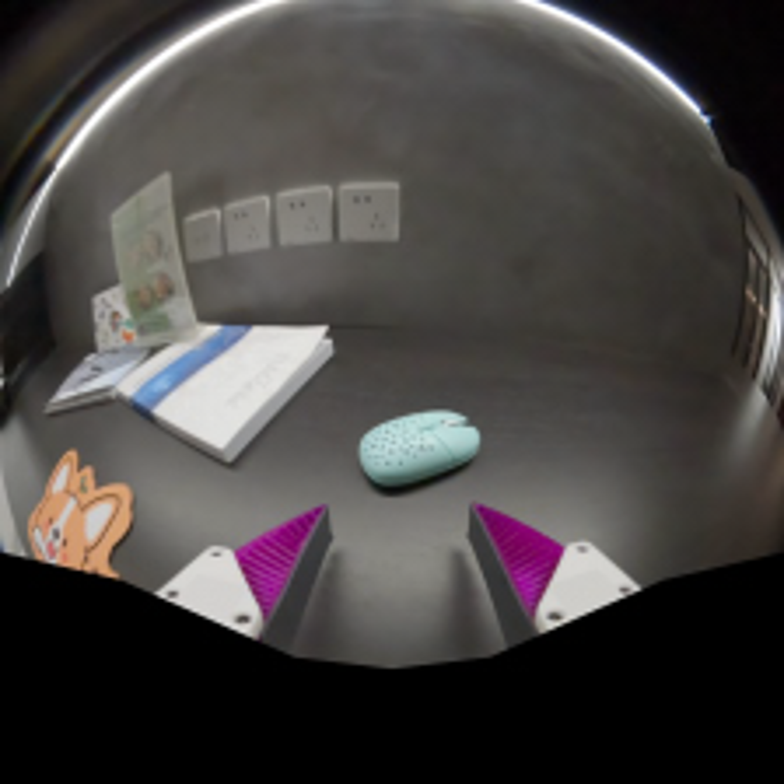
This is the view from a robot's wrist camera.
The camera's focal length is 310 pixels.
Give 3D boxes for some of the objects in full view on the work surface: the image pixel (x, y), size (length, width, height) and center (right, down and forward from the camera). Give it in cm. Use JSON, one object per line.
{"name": "mint green computer mouse", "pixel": [421, 446], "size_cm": [9.8, 5.0, 3.3], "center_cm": [2.4, 4.9, 25.3]}

